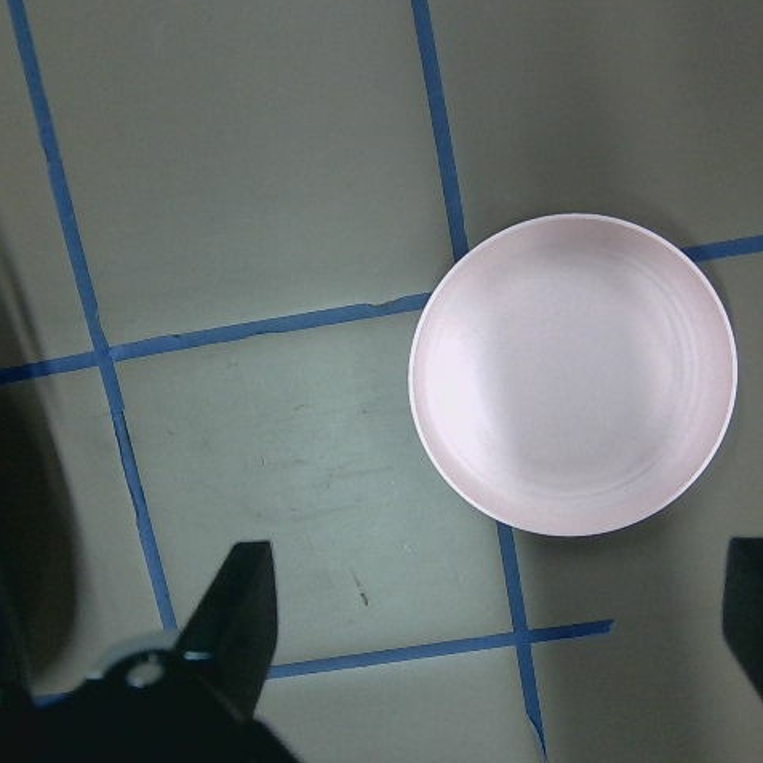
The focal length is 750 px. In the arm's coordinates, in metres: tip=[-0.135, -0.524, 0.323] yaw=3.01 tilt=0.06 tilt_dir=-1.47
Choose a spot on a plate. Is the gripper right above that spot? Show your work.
Plate: at (571, 378)
Going straight down, the gripper lands at: (481, 362)
Error right in the picture ~ 0.057 m
Error up in the picture ~ -0.012 m
Picture right, in the arm's axes = (cos(yaw), sin(yaw)) = (cos(3.01), sin(3.01)) = (-0.991, 0.131)
Picture up, in the arm's axes = (-sin(yaw), cos(yaw)) = (-0.131, -0.991)
Move = error right * picture right + error up * picture up = 0.057 * (-0.991, 0.131) + (-0.012) * (-0.131, -0.991) = (-0.055, 0.019) m
New position = tip + move = (-0.135, -0.524) + (-0.055, 0.019) = (-0.190, -0.505) m
Length of the move = sqrt((-0.055)**2 + 0.019**2) = 0.058 m
Lined up (within 0.02 m)? 0.058 >= 0.02, so no
